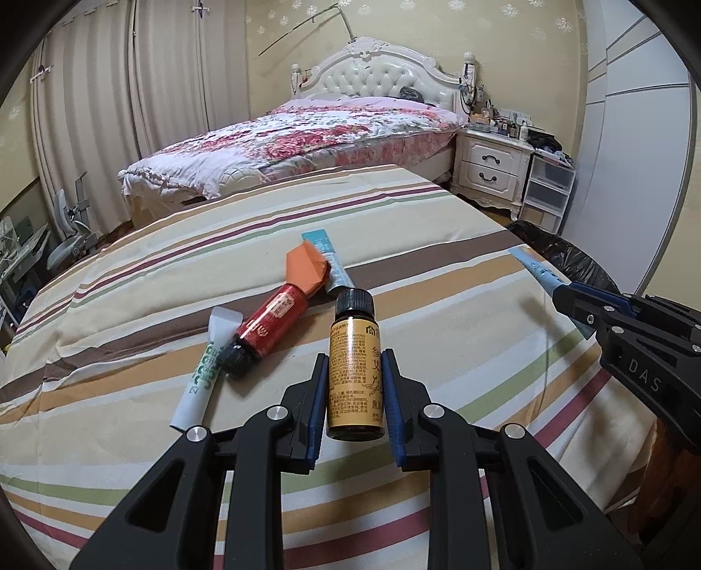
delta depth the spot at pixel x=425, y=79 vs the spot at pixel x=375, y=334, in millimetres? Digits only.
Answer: 1476
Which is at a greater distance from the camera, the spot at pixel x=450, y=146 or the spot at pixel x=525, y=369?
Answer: spot at pixel x=450, y=146
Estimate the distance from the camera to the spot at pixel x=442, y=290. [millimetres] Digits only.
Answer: 199
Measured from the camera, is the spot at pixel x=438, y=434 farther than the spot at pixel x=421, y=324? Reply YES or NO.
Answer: NO.
